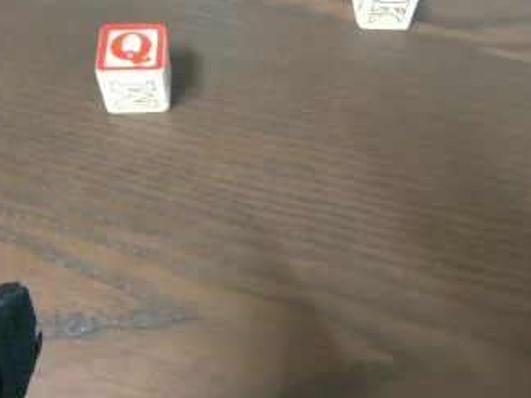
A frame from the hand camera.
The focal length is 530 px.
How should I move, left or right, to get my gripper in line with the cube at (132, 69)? My answer: left.
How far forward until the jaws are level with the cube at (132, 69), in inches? 5.9 inches from the fingertips.
